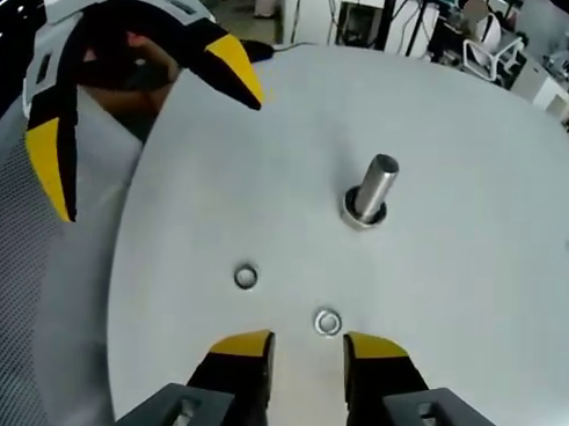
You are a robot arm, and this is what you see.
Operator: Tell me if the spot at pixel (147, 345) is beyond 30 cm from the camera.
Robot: no
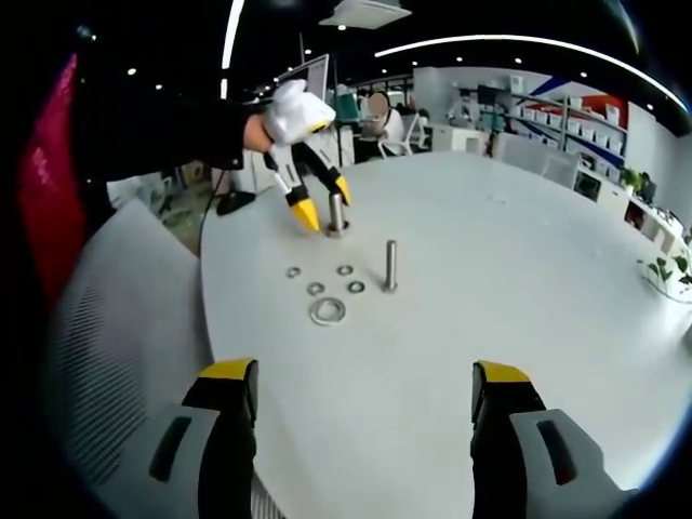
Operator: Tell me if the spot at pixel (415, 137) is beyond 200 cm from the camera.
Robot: yes
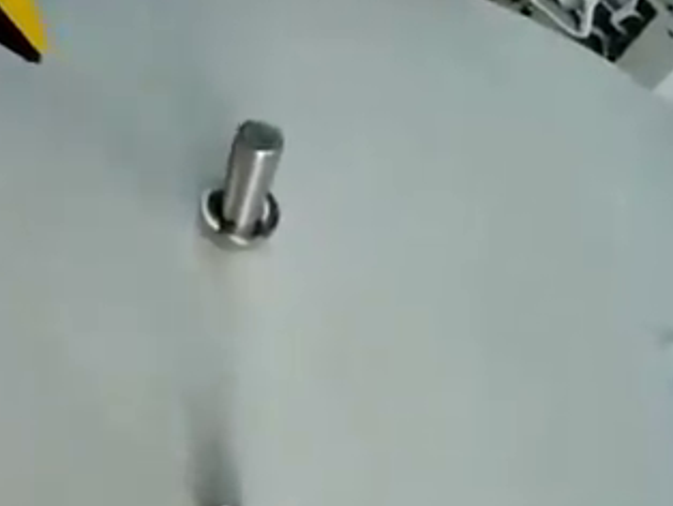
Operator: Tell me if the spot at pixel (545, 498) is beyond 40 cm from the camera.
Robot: no
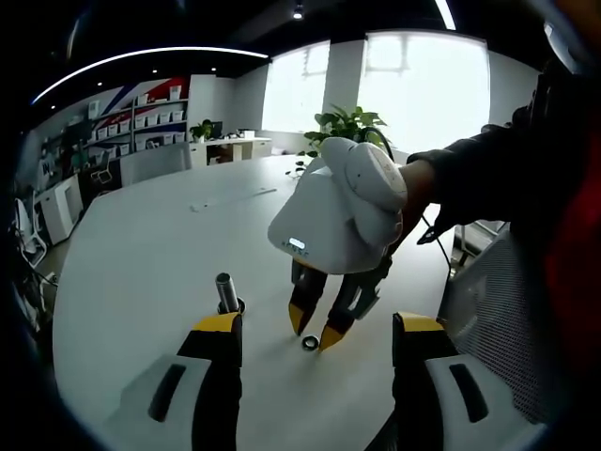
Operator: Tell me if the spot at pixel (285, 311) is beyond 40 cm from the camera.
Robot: no
